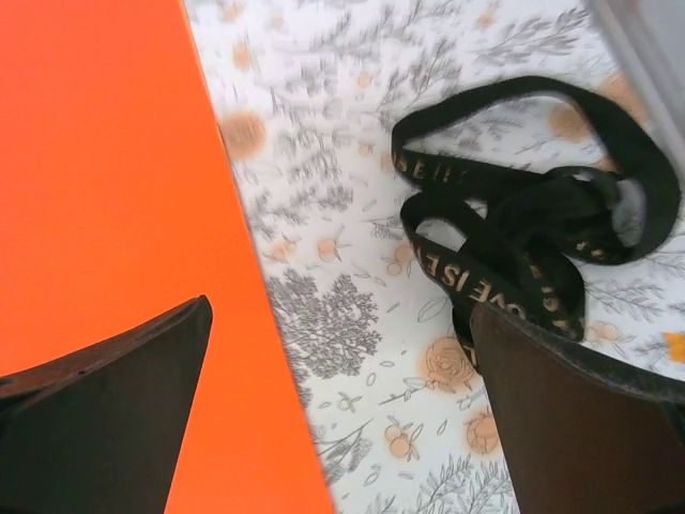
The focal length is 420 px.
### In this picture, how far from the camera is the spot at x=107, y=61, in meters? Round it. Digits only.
0.32

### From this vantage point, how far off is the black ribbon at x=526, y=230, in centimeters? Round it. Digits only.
24

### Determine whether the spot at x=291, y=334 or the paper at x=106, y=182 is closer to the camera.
spot at x=291, y=334

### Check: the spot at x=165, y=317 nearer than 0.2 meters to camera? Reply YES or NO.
YES.

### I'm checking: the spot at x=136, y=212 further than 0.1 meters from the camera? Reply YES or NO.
YES.

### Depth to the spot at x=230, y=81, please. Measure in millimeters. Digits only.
306

